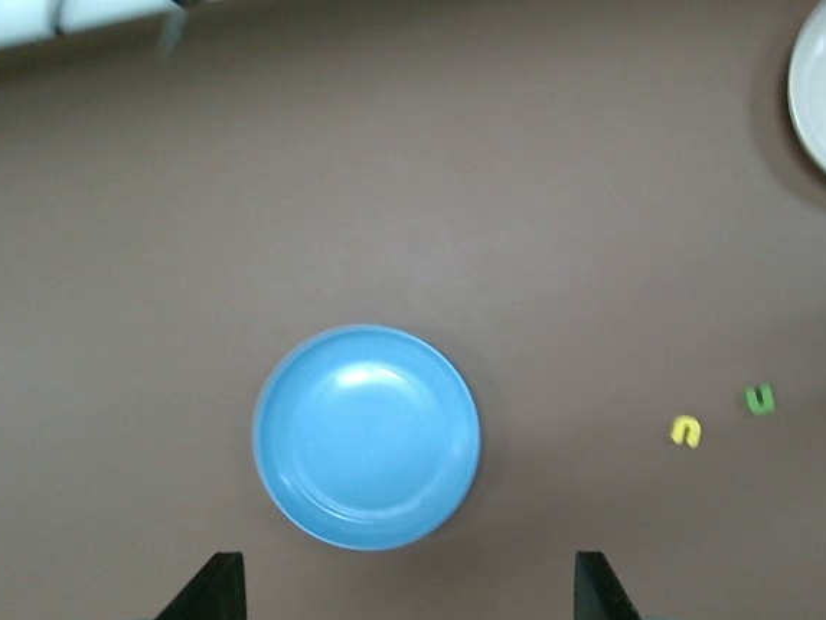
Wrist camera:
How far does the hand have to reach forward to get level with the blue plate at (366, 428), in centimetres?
Roughly 34.2 cm.
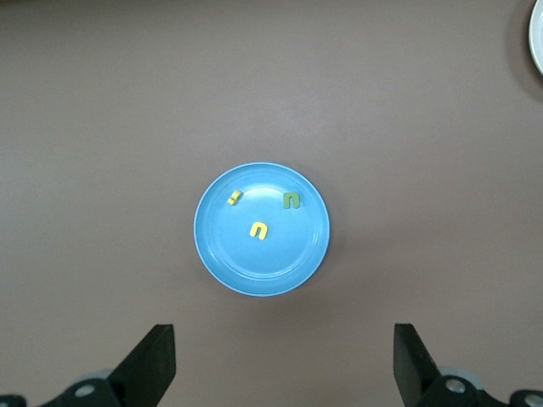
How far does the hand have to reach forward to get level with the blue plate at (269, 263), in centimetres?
Roughly 39.0 cm.
